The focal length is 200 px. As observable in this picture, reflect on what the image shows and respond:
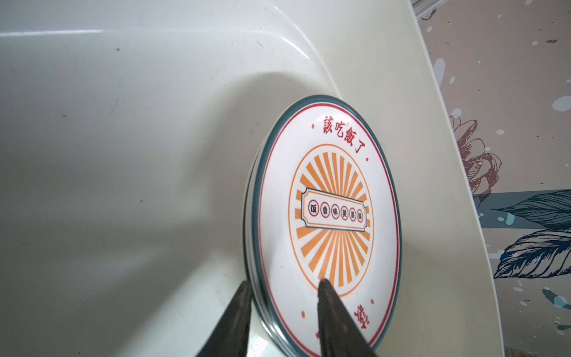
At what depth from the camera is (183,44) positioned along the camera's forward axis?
4.33 inches

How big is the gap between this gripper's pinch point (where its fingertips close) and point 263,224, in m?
0.034

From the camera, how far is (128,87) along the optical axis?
0.093 m

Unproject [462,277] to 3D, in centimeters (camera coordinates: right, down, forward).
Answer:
(17.0, 9.3, 19.2)

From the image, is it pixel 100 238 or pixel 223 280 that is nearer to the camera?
pixel 100 238

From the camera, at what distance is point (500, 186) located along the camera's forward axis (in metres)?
0.444

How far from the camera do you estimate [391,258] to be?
20.4 centimetres

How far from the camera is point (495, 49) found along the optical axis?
38.3cm

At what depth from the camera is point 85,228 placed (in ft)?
0.264

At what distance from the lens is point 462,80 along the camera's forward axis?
42.8cm

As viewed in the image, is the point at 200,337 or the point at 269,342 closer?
the point at 200,337

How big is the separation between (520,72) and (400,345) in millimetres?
498

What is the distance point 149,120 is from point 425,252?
26.6 cm

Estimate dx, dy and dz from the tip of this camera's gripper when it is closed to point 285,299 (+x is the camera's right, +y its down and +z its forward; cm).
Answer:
(0.2, 1.7, 2.3)

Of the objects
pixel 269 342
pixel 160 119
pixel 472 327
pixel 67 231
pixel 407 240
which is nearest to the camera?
pixel 67 231

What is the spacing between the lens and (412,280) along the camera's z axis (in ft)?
0.704

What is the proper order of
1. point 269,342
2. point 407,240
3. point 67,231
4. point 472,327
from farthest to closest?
1. point 407,240
2. point 472,327
3. point 269,342
4. point 67,231

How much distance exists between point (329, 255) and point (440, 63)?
513mm

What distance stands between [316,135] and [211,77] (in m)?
0.083

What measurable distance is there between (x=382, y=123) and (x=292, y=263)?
15.4 centimetres

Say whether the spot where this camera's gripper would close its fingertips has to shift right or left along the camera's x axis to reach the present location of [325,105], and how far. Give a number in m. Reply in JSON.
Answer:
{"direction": "right", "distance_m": 0.033}

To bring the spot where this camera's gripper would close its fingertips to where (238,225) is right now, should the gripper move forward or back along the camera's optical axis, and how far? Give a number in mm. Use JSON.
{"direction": "forward", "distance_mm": 30}

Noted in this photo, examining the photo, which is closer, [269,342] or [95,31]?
[95,31]

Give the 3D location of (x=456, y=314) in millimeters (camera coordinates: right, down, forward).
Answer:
(156, 119, 181)

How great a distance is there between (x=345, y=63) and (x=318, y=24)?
41 millimetres

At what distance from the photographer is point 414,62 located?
0.543ft

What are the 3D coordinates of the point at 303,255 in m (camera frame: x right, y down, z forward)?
(0.013, 0.052, 0.137)
